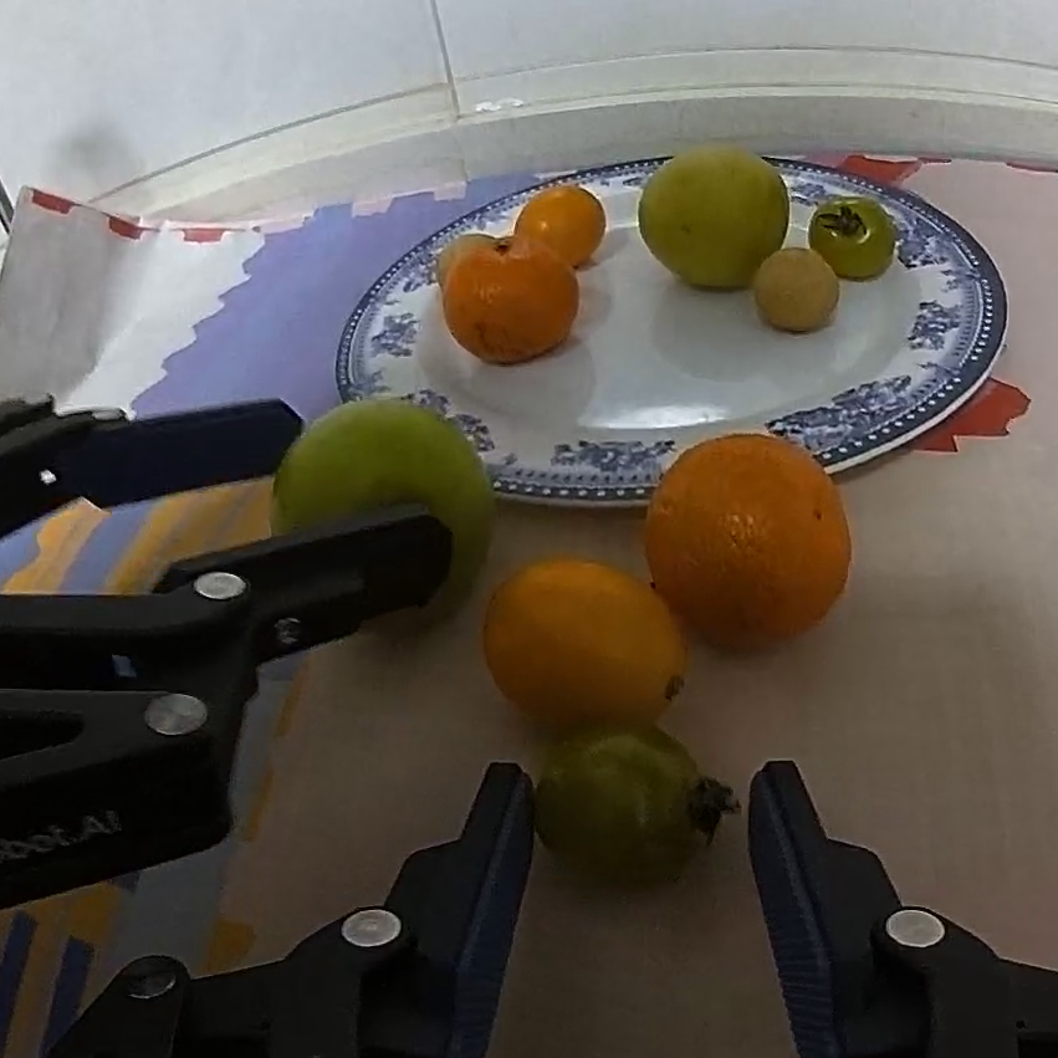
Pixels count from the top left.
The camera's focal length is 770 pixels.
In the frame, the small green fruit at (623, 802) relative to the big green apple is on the right.
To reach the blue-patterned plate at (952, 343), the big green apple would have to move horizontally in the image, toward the right.
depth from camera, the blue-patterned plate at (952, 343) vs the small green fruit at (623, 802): farther
